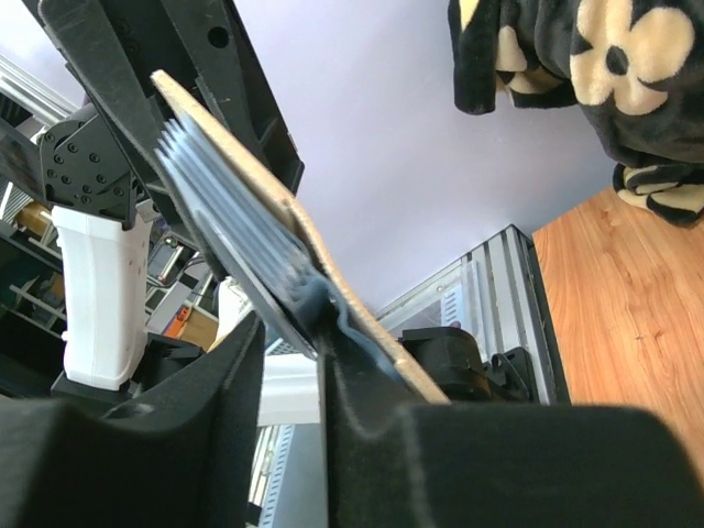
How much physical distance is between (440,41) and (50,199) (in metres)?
0.425

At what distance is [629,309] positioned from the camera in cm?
46.1

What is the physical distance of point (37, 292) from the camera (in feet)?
13.231

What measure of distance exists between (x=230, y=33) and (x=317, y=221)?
0.544 meters

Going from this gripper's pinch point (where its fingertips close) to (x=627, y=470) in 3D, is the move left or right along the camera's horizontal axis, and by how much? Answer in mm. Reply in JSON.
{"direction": "right", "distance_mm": 37}

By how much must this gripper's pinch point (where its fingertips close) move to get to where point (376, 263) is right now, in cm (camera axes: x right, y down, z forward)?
(5.6, -2.0, 60.8)

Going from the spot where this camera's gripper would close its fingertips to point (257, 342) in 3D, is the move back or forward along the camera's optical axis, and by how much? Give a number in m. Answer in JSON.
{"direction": "back", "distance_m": 0.018}

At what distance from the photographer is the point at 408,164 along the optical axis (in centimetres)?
63.1

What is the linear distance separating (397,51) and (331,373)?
0.513m

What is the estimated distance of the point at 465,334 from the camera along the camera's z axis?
43.0 cm

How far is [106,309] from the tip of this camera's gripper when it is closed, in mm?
262

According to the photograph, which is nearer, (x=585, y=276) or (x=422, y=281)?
(x=585, y=276)

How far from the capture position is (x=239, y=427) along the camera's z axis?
3.98 inches

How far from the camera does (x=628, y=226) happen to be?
519 mm

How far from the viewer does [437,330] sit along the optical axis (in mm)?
425

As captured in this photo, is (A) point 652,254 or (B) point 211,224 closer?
(B) point 211,224

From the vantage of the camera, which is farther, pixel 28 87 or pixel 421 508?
pixel 28 87

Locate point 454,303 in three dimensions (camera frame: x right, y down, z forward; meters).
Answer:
(0.141, 0.054, 0.673)

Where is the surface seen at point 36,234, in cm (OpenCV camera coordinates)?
(-274.2, -25.4, 386.4)

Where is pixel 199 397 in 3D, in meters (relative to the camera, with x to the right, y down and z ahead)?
(-0.026, 0.023, 0.079)

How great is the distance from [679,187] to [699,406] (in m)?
0.217

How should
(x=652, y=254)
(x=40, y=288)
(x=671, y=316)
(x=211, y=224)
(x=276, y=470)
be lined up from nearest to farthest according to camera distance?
(x=211, y=224), (x=671, y=316), (x=652, y=254), (x=276, y=470), (x=40, y=288)

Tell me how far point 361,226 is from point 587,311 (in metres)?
0.327

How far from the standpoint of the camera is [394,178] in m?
0.649

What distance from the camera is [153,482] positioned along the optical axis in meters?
0.051

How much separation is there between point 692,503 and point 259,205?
3.79 inches

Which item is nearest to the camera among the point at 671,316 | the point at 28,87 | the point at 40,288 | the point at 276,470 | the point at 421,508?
the point at 421,508
